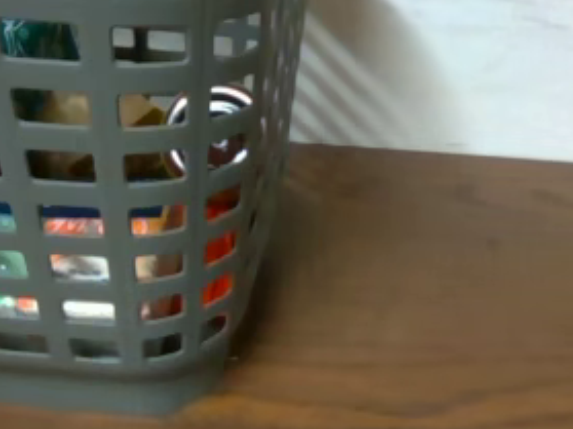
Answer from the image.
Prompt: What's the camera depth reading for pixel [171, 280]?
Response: 276 mm.

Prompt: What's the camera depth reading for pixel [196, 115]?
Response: 241 mm.

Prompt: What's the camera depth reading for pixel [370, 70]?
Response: 587 mm.

